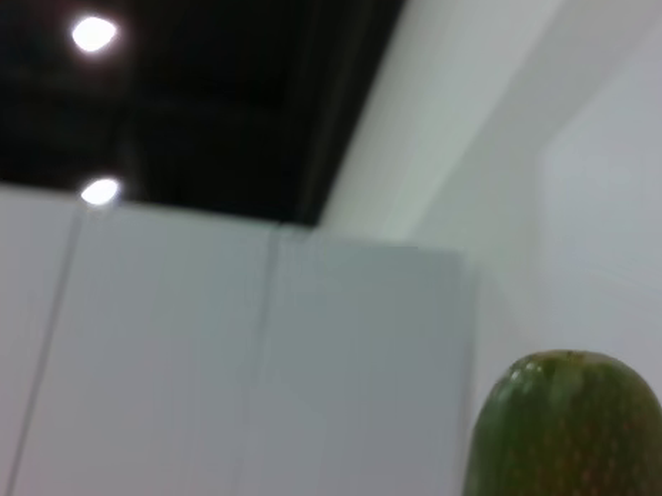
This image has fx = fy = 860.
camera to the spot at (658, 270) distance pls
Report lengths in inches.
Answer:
34.6 in
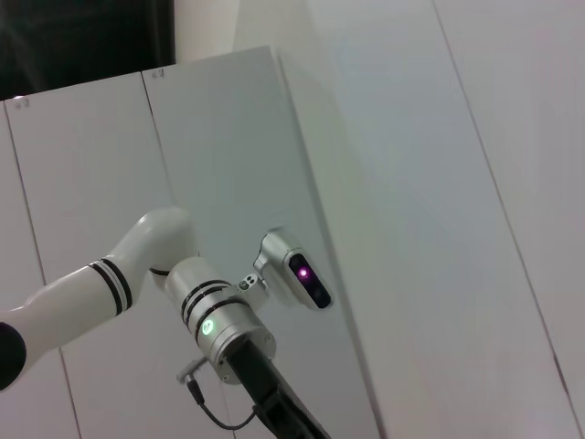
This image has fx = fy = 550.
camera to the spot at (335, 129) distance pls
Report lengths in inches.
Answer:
44.2 in
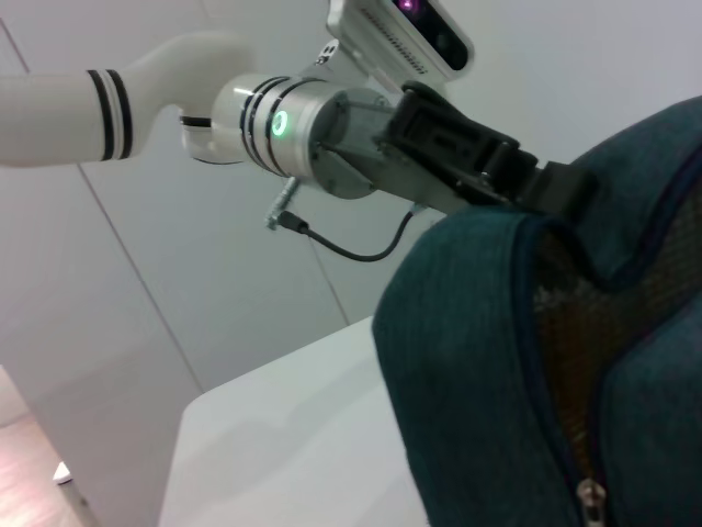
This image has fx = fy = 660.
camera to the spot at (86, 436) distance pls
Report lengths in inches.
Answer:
55.7 in
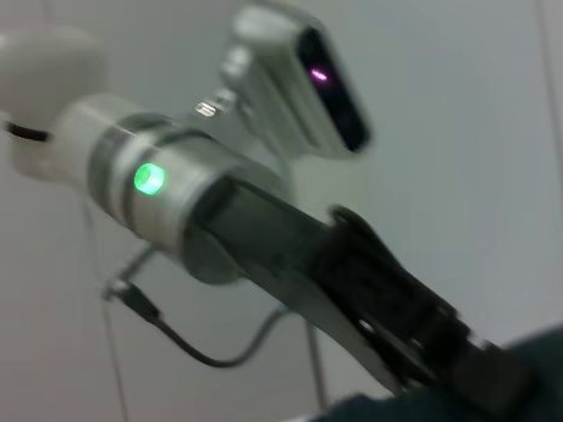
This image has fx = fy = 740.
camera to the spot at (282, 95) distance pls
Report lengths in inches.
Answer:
14.0 in
